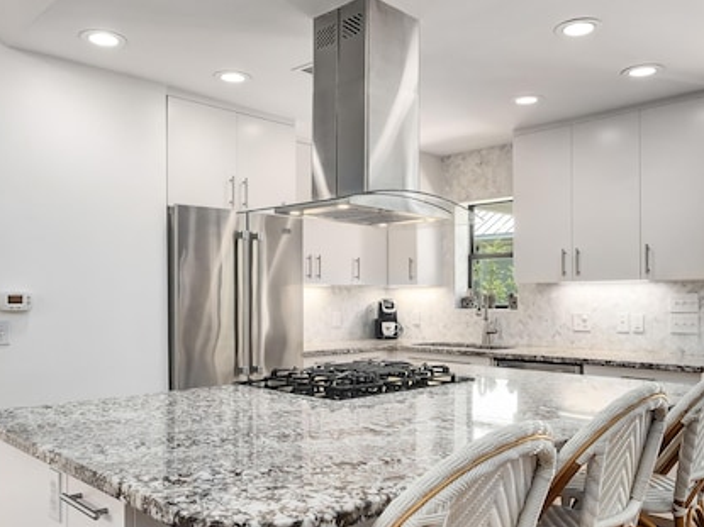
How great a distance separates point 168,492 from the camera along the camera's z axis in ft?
3.46

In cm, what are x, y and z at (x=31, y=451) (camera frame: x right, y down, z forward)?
(-69, 41, 142)

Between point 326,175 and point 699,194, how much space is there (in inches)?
88.0

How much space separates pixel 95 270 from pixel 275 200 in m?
1.24

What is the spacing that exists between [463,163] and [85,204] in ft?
9.82

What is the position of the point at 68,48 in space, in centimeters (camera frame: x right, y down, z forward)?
(-129, -98, 305)

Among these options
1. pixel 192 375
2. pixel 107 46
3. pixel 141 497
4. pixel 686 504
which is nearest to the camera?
pixel 141 497

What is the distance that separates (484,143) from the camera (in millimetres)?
4882

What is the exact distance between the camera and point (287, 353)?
3988 millimetres

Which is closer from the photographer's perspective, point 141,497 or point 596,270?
point 141,497

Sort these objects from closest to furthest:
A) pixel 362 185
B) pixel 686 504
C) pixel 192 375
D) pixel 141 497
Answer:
pixel 141 497
pixel 686 504
pixel 362 185
pixel 192 375

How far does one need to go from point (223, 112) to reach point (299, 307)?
1.25m

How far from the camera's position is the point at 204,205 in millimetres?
3759

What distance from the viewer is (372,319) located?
5.35 metres

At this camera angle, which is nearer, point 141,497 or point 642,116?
point 141,497

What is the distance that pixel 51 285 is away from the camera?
3.12m

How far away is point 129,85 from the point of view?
3.44 m

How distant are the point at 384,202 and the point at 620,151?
2231mm

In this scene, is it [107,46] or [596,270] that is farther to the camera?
[596,270]

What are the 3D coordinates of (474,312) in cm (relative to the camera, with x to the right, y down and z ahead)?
(93, 38, 502)

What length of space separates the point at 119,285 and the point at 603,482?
261cm

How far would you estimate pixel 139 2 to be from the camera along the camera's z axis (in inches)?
101

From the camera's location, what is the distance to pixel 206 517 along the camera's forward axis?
0.94 metres
